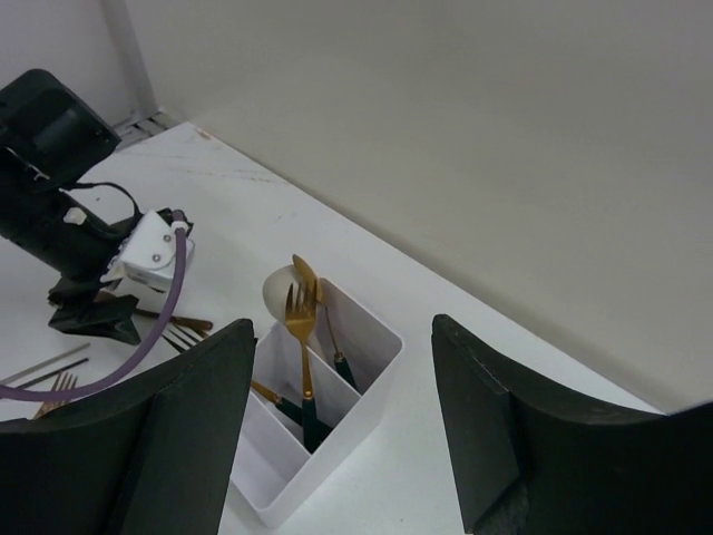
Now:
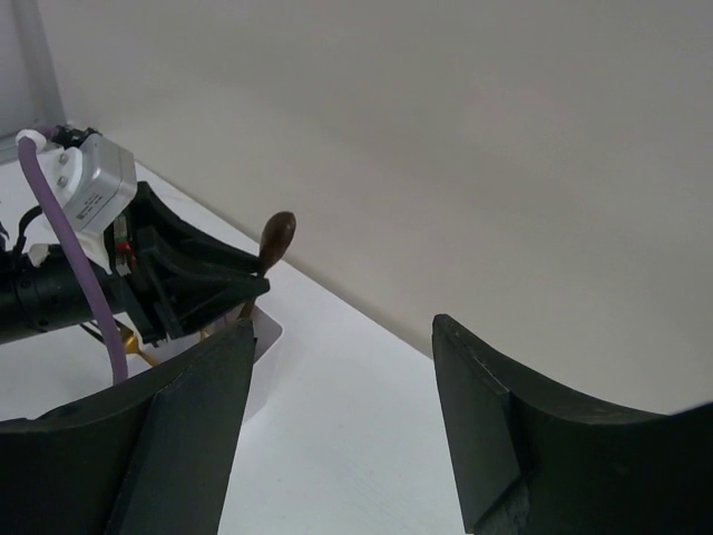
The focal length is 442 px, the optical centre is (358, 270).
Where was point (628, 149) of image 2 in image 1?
out of view
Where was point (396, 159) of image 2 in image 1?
[540, 108]
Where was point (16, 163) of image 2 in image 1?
[112, 157]
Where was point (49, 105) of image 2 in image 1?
[141, 94]
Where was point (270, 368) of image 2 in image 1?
[387, 387]
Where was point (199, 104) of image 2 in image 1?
[286, 69]
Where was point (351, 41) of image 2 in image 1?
out of view
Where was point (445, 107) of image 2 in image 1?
[623, 20]
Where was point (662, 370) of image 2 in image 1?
out of view
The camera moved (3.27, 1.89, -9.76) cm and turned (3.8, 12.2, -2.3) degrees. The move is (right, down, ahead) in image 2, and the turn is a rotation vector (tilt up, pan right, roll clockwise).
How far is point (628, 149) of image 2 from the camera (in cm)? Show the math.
Same point in image 1: out of view, so can't triangulate
Depth by eye ≈ 37.1 cm
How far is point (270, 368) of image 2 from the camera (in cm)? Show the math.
Same point in image 1: (387, 387)
Lens distortion: small
With the camera's turn undone = (387, 387) rotated by (-3.8, -12.2, 2.3) degrees = (286, 420)
Shift in y = 420 − 368 = 52 px
Pixels from centre = 420 − 270 = 150 px
Depth = (focal length × move down − pixels from centre × move ahead) / shift = (442 × 1.89 − 150 × (-9.76)) / 52 = (835.38 − (-1464)) / 52 = 2299.38 / 52 = 44.2 cm
